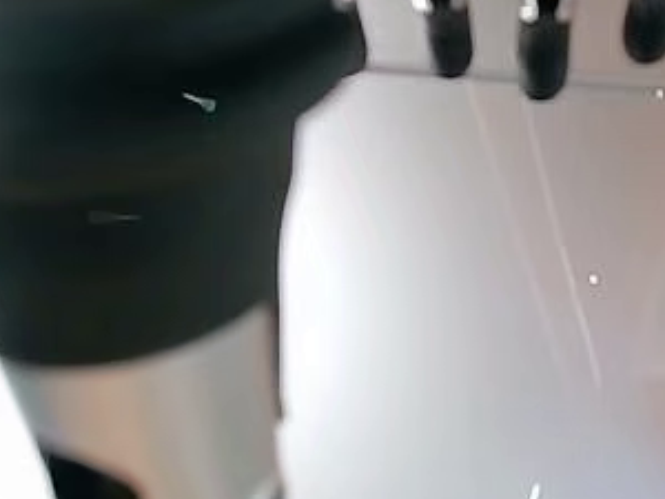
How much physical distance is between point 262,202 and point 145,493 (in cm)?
3.4

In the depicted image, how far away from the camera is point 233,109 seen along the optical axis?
6.3 centimetres

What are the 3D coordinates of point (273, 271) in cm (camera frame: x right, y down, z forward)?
(-0.6, 0.2, 7.6)

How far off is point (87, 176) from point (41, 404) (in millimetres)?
27

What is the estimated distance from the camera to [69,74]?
5.8cm

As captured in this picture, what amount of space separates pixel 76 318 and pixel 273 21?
0.106 feet

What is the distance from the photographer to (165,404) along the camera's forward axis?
0.075m

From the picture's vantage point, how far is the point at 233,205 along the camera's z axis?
0.067 metres

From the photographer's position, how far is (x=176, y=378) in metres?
0.073

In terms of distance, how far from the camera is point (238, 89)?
62mm

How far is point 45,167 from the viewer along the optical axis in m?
0.061

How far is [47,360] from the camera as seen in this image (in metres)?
0.072

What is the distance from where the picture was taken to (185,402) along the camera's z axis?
7.5 cm

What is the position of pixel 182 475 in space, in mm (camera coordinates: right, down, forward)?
(-16, 24, 79)

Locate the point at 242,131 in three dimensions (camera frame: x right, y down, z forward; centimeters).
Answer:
(-0.8, -1.0, 6.4)
